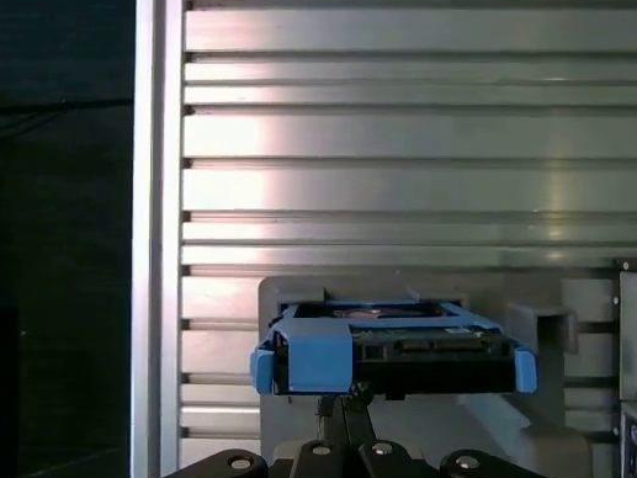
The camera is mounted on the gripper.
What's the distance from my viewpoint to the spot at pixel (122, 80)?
Approximately 118.4 cm.
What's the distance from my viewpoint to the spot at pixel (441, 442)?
Approximately 35.1 cm.
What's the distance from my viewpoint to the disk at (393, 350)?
Approximately 20.4 cm.
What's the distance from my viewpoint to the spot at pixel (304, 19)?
Approximately 35.6 cm.
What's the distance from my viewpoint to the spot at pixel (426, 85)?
Approximately 35.6 cm.
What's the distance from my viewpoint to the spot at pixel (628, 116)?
Approximately 35.5 cm.
